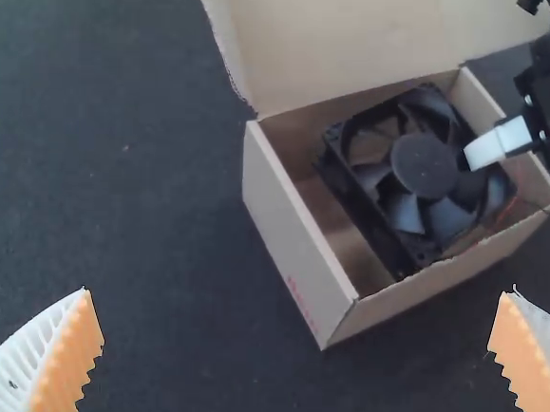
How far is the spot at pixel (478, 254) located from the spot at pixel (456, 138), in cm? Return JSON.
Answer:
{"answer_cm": 7.6}
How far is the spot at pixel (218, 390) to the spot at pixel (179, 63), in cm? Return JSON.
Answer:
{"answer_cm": 29.2}
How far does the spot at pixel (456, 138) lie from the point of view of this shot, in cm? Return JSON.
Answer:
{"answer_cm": 31.6}
